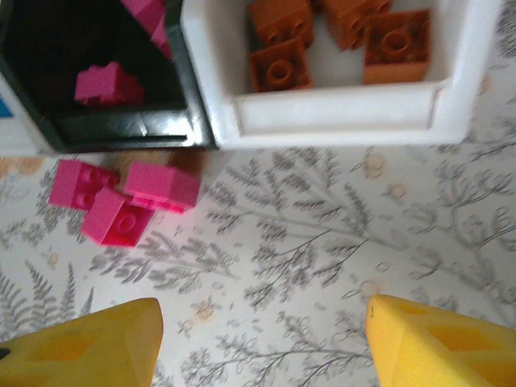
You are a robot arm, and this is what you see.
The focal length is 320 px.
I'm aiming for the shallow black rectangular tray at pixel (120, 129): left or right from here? left
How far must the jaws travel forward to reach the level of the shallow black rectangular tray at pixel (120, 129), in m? 0.115 metres
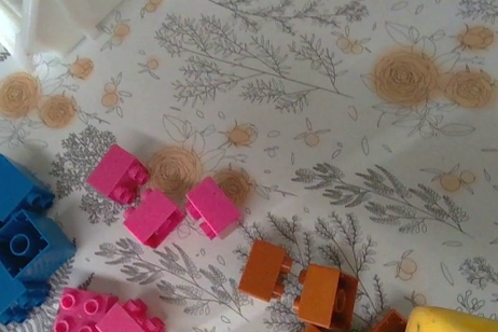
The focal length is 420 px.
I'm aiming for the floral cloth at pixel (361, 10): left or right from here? right
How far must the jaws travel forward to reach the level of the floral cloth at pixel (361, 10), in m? 0.257 metres
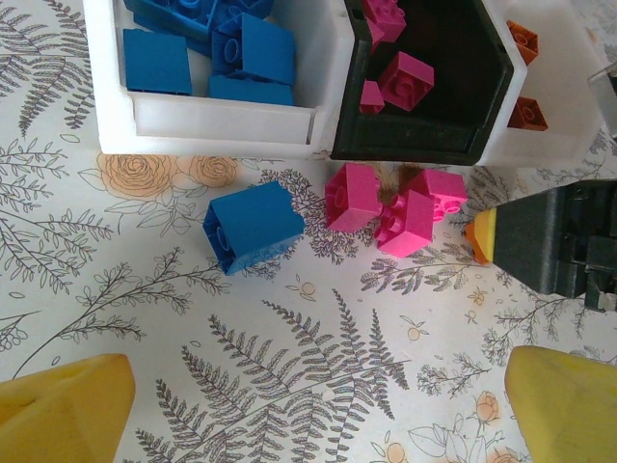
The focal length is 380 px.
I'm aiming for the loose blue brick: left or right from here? left
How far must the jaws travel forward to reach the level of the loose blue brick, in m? 0.098 metres
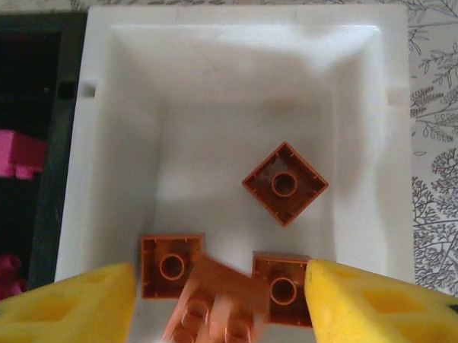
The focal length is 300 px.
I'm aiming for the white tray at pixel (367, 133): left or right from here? right
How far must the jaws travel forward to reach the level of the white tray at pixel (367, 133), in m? 0.036 metres
